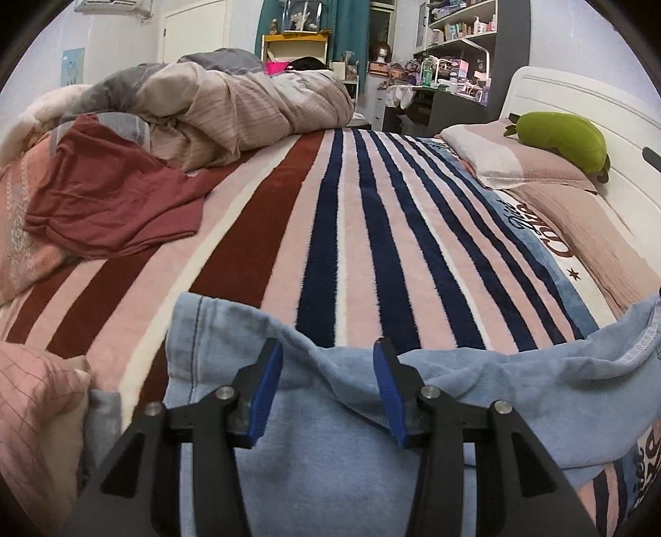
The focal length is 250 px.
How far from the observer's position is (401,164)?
0.608 metres

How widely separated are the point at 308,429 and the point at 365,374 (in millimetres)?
51

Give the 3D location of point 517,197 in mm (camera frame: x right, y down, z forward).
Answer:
(507, -219, 514)

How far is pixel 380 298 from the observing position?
23.3cm

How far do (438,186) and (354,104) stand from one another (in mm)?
2190

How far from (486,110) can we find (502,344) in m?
1.413

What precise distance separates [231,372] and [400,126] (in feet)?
7.903

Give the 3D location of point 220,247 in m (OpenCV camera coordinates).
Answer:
(-0.125, -0.036, 0.271)

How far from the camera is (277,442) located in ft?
0.387

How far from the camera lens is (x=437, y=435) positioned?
5.3cm

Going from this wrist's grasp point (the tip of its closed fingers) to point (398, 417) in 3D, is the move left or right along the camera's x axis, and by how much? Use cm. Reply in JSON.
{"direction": "right", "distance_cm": 2.1}

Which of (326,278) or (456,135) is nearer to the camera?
(326,278)

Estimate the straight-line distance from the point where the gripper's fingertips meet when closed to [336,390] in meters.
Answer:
0.033

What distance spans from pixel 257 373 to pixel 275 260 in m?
0.188

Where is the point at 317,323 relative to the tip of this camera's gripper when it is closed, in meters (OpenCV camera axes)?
(-0.009, 0.002, 0.075)

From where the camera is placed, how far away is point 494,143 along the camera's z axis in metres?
0.613

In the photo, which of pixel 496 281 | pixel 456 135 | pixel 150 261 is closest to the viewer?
pixel 150 261

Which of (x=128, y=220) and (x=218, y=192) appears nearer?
(x=128, y=220)

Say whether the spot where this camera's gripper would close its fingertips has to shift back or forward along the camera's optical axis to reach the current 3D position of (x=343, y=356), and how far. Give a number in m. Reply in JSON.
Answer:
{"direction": "forward", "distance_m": 0.032}

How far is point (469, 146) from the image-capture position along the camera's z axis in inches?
26.96

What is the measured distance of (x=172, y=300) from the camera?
20.4cm

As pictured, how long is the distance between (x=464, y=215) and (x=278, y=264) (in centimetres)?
34.5

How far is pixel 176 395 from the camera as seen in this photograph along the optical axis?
0.426 feet

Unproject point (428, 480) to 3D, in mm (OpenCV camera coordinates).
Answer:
(23, 46, 40)

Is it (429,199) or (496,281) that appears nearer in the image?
(496,281)

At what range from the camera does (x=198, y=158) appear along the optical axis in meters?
0.438

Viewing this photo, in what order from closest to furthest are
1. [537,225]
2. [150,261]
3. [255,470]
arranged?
[255,470] → [150,261] → [537,225]
